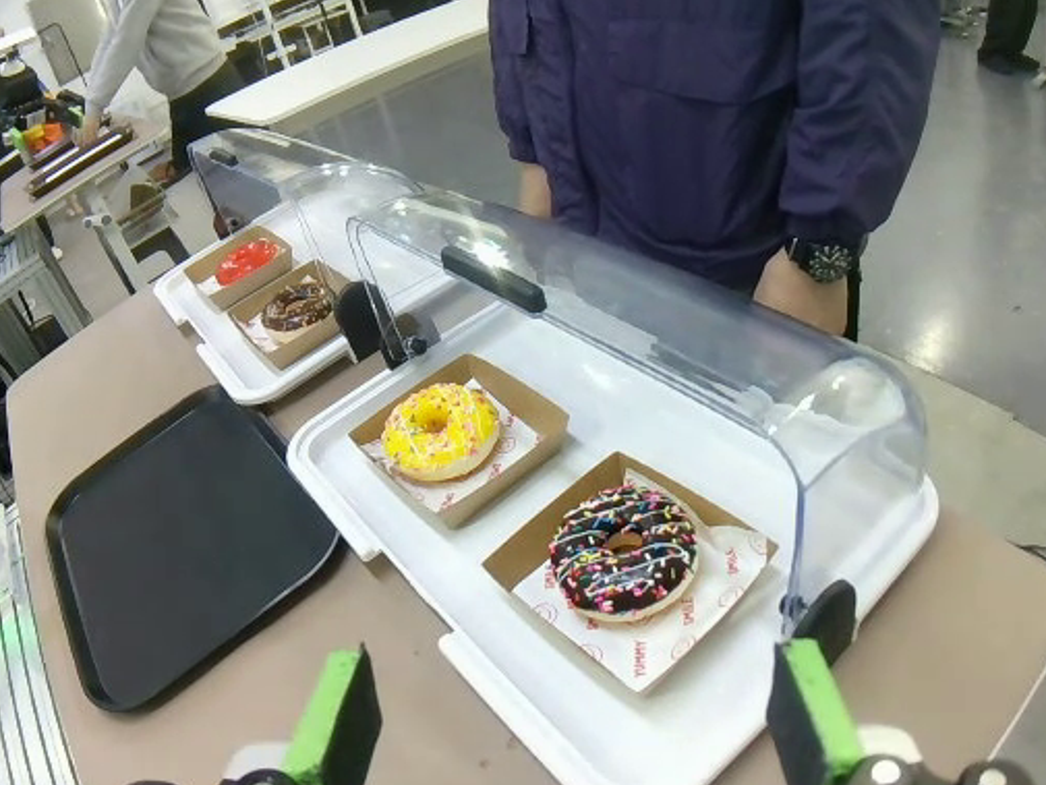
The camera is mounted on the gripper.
Input: What would you say the width of the crumb-topped donut located at <622, 549> is?
(a) 42 millimetres
(b) 423 millimetres
(c) 91 millimetres
(d) 196 millimetres
Output: c
Input: What width must the gripper clear to close on the yellow donut located at <440, 435>?
(a) 390 millimetres
(b) 145 millimetres
(c) 89 millimetres
(d) 238 millimetres
Output: c
Input: How far away from the viewer does the black tray located at <185, 537> sit?
(a) 412 millimetres
(b) 622 millimetres
(c) 941 millimetres
Output: b
Input: Please tell me whether the white display tray located at <632, 754> or the yellow donut located at <440, 435> is farther from the camera.
(a) the yellow donut
(b) the white display tray
Output: a
Input: Depth estimate for the small brown cardboard holder located at <452, 502>, please.
(a) 293 millimetres
(b) 536 millimetres
Output: b
